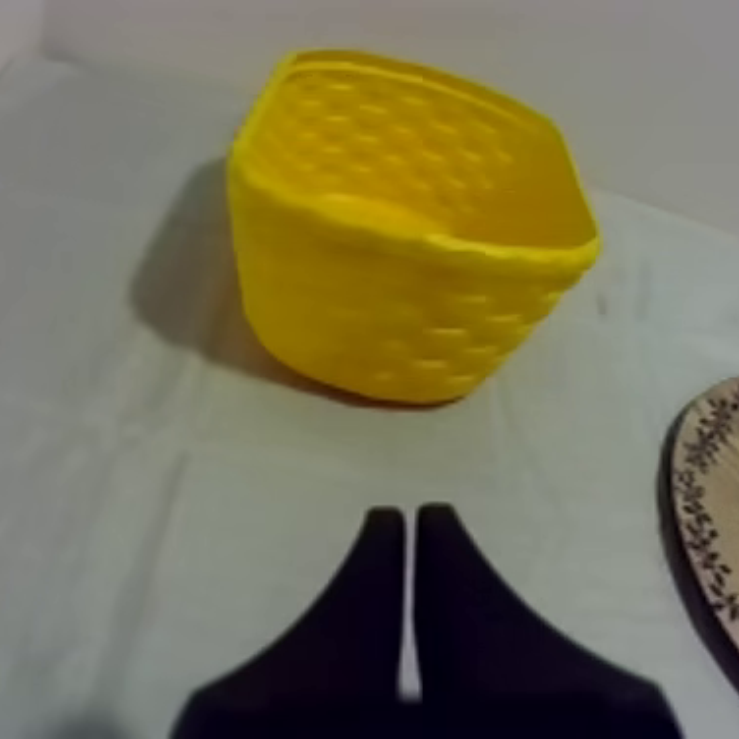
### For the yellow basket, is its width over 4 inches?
yep

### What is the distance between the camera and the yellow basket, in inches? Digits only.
13.7

